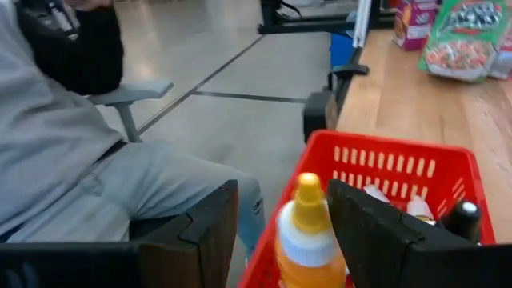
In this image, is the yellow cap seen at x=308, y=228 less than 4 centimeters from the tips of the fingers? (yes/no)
yes

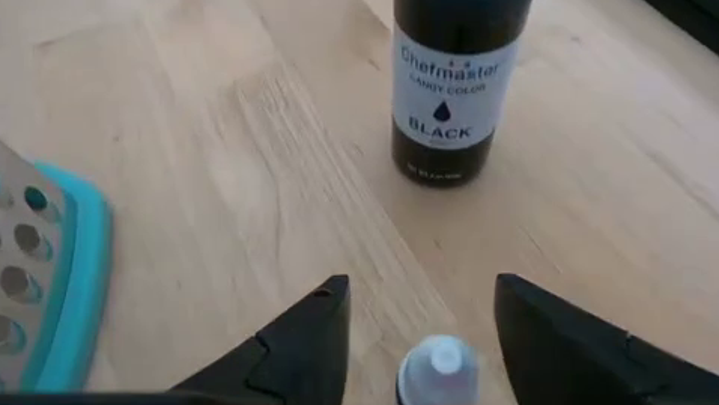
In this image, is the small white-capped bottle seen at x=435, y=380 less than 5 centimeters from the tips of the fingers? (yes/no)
yes

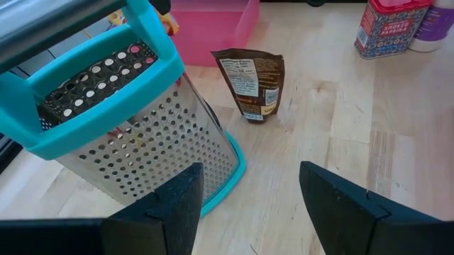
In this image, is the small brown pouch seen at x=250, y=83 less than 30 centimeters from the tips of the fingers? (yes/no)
yes

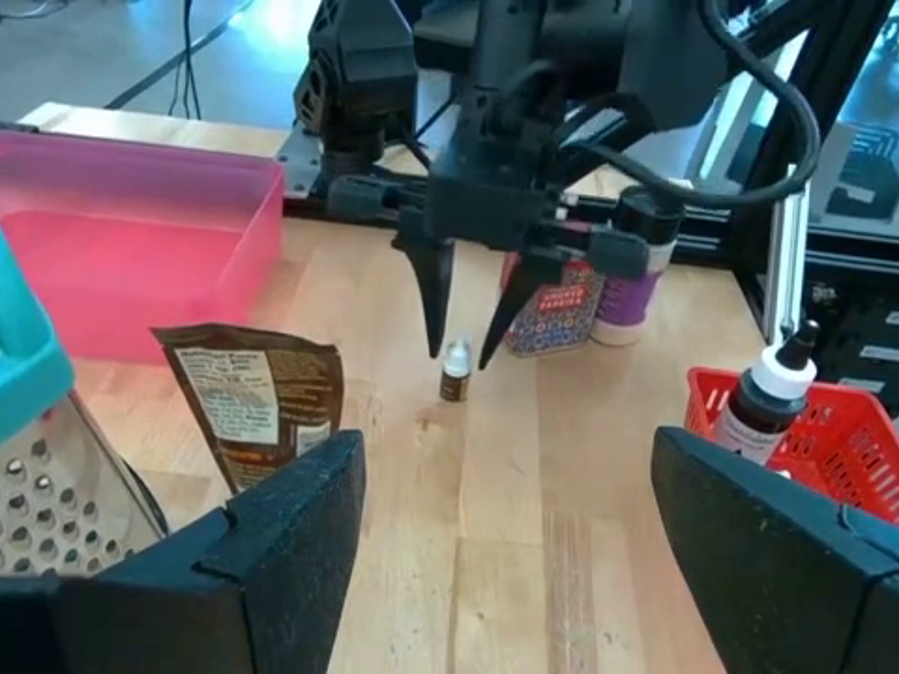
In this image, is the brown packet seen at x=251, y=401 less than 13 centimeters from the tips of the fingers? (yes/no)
no

